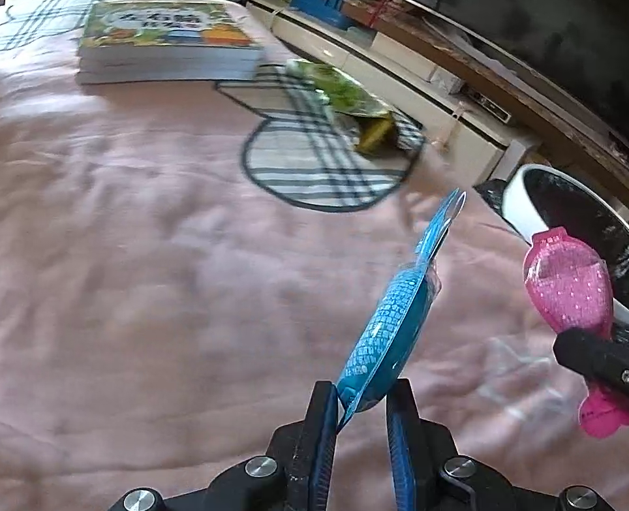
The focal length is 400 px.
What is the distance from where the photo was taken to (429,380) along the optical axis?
0.565ft

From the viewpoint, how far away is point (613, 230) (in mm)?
358

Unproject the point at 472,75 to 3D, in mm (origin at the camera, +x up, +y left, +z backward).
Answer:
(519, -429, -994)

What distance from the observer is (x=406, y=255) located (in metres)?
0.23

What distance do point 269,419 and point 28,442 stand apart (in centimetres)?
9.3

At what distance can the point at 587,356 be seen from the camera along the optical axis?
139 mm

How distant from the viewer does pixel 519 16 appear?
0.98 meters

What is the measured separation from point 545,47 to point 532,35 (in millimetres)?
55

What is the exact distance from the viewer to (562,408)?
0.18 meters

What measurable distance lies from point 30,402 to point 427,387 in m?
0.17

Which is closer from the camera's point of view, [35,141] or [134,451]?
[134,451]

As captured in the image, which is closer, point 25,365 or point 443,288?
point 25,365

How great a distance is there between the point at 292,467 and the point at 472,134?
3.728 ft

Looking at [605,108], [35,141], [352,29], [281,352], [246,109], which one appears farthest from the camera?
[352,29]

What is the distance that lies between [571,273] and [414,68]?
1.16 metres

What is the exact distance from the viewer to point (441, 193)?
284 millimetres

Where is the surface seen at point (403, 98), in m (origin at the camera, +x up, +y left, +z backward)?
(0.483, -0.260, -1.146)

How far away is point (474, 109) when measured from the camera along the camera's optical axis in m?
1.08

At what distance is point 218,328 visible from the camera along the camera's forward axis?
0.529 ft

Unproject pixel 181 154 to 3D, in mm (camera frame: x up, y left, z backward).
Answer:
(63, 82, -234)

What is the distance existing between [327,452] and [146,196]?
16.7 centimetres

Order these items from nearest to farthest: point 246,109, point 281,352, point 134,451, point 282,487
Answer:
point 282,487 < point 134,451 < point 281,352 < point 246,109
